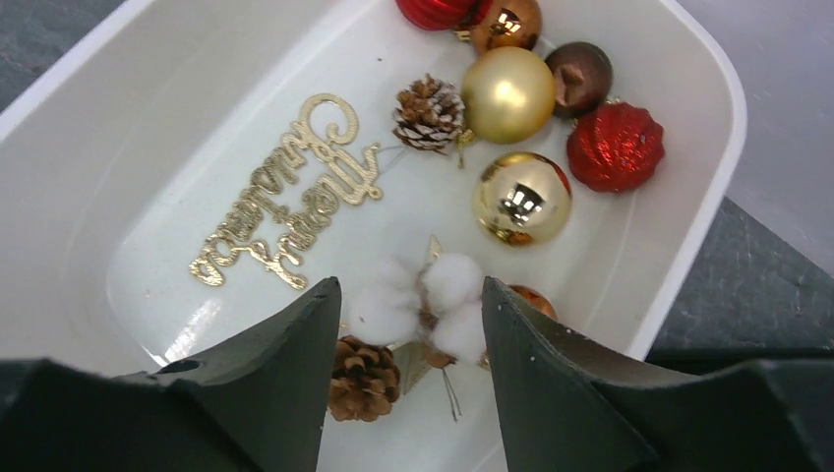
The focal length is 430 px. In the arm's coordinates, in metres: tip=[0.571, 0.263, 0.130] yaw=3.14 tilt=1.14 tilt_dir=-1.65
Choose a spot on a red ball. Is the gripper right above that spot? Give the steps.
Red ball: pixel (615, 142)
Spot straight below the gripper: (390, 303)
Offset right in the image ~ 0.127 m
Offset up in the image ~ 0.092 m
Image right, in the arm's axes = (cos(yaw), sin(yaw)) = (cos(3.14), sin(3.14)) = (-1.000, 0.002)
Image up, in the arm's axes = (-sin(yaw), cos(yaw)) = (-0.002, -1.000)
Move = offset right * image right + offset up * image up = 0.127 * (-1.000, 0.002) + 0.092 * (-0.002, -1.000) = (-0.127, -0.092) m
Target = tip + move = (0.571, 0.263) + (-0.127, -0.092) = (0.444, 0.171) m
Length of the move = sqrt((-0.127)**2 + (-0.092)**2) = 0.157 m
Lined up (within 0.02 m)? 0.157 >= 0.02, so no
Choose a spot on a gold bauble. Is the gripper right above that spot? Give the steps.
Gold bauble: pixel (507, 88)
Spot straight below the gripper: (390, 303)
Offset right in the image ~ 0.064 m
Offset up in the image ~ 0.120 m
Image right, in the arm's axes = (cos(yaw), sin(yaw)) = (cos(3.14), sin(3.14)) = (-1.000, 0.002)
Image up, in the arm's axes = (-sin(yaw), cos(yaw)) = (-0.002, -1.000)
Move = offset right * image right + offset up * image up = 0.064 * (-1.000, 0.002) + 0.120 * (-0.002, -1.000) = (-0.064, -0.120) m
Target = tip + move = (0.571, 0.263) + (-0.064, -0.120) = (0.507, 0.143) m
Length of the move = sqrt((-0.064)**2 + (-0.120)**2) = 0.136 m
Lined up (within 0.02 m)? 0.136 >= 0.02, so no
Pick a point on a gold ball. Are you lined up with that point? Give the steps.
Gold ball: pixel (522, 189)
Spot straight below the gripper: (390, 303)
Offset right in the image ~ 0.071 m
Offset up in the image ~ 0.062 m
Image right, in the arm's axes = (cos(yaw), sin(yaw)) = (cos(3.14), sin(3.14)) = (-1.000, 0.002)
Image up, in the arm's axes = (-sin(yaw), cos(yaw)) = (-0.002, -1.000)
Move = offset right * image right + offset up * image up = 0.071 * (-1.000, 0.002) + 0.062 * (-0.002, -1.000) = (-0.071, -0.062) m
Target = tip + move = (0.571, 0.263) + (-0.071, -0.062) = (0.500, 0.201) m
Length of the move = sqrt((-0.071)**2 + (-0.062)**2) = 0.094 m
Lined up (within 0.02 m)? 0.094 >= 0.02, so no
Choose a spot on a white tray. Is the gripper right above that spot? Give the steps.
White tray: pixel (140, 132)
Spot straight below the gripper: (390, 303)
Offset right in the image ~ -0.131 m
Offset up in the image ~ 0.086 m
Image right, in the arm's axes = (cos(yaw), sin(yaw)) = (cos(3.14), sin(3.14)) = (-1.000, 0.002)
Image up, in the arm's axes = (-sin(yaw), cos(yaw)) = (-0.002, -1.000)
Move = offset right * image right + offset up * image up = -0.131 * (-1.000, 0.002) + 0.086 * (-0.002, -1.000) = (0.131, -0.086) m
Target = tip + move = (0.571, 0.263) + (0.131, -0.086) = (0.702, 0.177) m
Length of the move = sqrt(0.131**2 + (-0.086)**2) = 0.157 m
Lined up (within 0.02 m)? 0.157 >= 0.02, so no
